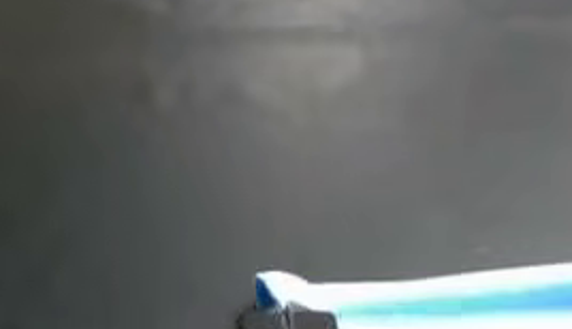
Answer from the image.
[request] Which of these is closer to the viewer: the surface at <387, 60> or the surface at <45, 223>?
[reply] the surface at <45, 223>
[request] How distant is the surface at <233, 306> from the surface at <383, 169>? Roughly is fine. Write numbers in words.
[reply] nine centimetres
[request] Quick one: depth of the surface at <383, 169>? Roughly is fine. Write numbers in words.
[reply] twenty-nine centimetres
